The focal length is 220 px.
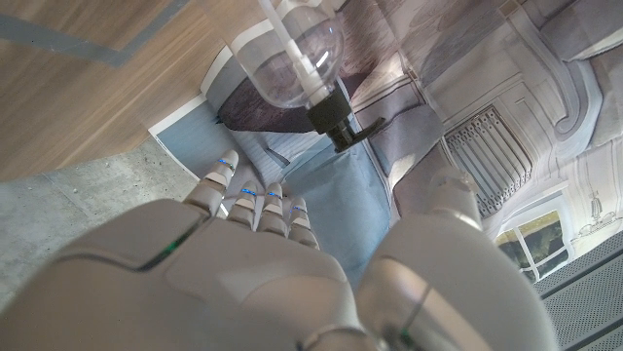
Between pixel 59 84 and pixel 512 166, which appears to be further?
pixel 512 166

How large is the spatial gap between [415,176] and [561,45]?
0.323 meters

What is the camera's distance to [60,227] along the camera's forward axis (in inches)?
11.92

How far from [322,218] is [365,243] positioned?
10.8cm

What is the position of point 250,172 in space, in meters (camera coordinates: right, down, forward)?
(-0.131, -0.018, 0.498)

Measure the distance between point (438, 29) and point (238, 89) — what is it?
1.415 ft

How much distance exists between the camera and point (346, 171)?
0.433 m

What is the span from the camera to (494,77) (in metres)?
0.429

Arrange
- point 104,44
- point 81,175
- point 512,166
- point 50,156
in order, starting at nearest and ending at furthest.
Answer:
1. point 104,44
2. point 50,156
3. point 81,175
4. point 512,166

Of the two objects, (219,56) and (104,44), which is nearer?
(104,44)

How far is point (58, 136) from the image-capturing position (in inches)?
10.56

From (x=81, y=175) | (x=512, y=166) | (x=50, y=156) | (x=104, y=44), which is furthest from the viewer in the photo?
(x=512, y=166)

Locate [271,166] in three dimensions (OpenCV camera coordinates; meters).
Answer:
(-0.080, -0.030, 0.476)

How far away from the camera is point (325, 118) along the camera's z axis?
0.494 ft

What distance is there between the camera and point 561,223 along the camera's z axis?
0.510 m

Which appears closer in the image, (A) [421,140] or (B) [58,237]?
(B) [58,237]

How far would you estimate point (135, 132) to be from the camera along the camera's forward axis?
415mm

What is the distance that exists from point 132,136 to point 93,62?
257 millimetres

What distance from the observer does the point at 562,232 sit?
1.705 feet

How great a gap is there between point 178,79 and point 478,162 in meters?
0.596

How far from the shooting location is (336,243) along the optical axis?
0.481 meters

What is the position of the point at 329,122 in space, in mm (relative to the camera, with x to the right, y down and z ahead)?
(16, -38, 151)

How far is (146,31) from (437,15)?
52.5 cm
